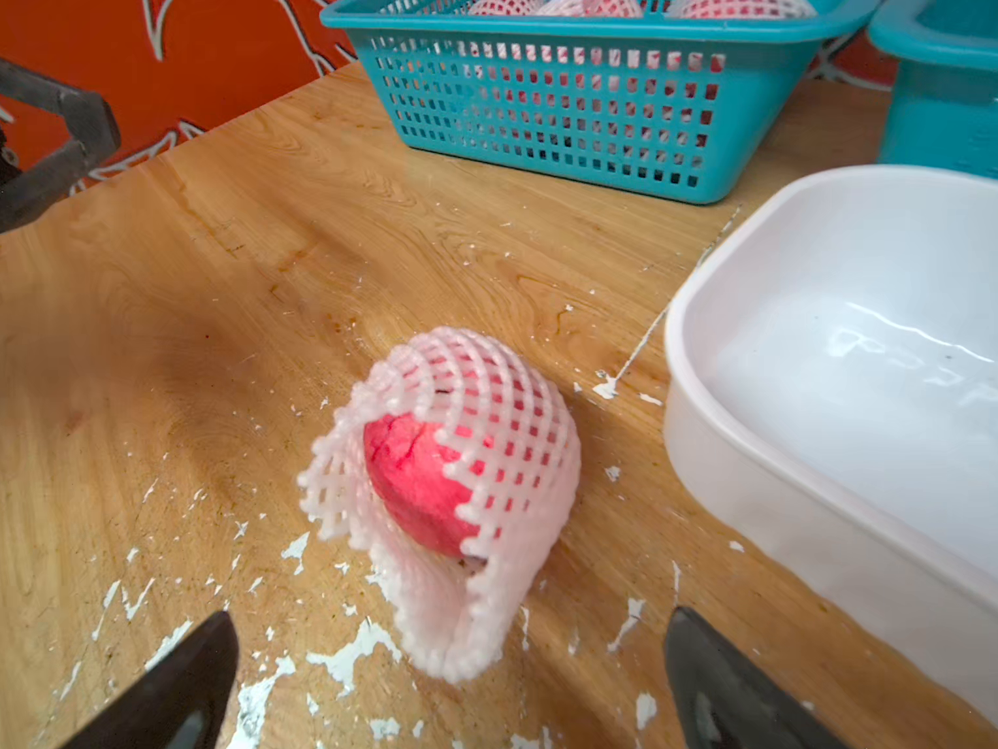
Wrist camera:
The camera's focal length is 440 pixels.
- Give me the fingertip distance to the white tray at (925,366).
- approx. 24.1 centimetres
